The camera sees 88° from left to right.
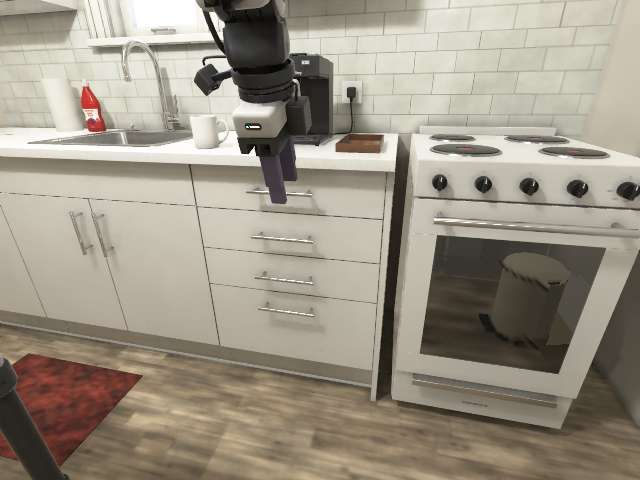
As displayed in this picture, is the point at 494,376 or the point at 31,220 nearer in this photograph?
the point at 494,376

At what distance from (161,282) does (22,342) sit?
3.050 feet

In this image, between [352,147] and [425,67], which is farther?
[425,67]

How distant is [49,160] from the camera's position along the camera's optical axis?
1140 mm

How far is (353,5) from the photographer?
124.9cm

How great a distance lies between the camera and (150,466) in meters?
1.040

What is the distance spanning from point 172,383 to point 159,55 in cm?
142.3

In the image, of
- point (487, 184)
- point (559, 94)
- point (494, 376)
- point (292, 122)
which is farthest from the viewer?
point (559, 94)

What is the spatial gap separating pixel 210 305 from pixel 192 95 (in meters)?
0.972

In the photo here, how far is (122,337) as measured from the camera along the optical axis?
1532 millimetres

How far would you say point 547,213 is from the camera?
82.5 cm

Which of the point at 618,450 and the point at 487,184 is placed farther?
the point at 618,450

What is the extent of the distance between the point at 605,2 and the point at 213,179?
1.407 m

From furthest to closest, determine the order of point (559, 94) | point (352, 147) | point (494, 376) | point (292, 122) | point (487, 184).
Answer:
1. point (559, 94)
2. point (494, 376)
3. point (352, 147)
4. point (487, 184)
5. point (292, 122)

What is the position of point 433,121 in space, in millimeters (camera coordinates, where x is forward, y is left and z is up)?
(1346, -462, 482)

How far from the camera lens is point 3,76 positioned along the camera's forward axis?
1707 mm

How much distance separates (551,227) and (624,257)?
0.231 metres

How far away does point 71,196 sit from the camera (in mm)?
1182

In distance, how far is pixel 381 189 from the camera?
92.4cm

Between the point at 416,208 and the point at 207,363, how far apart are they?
111.4 centimetres

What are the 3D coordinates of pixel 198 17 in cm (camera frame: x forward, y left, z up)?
(143.2, 52.6, 96.4)

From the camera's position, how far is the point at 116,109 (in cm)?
163.9

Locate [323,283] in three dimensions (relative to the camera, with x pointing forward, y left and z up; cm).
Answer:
(109.1, -1.2, -14.3)
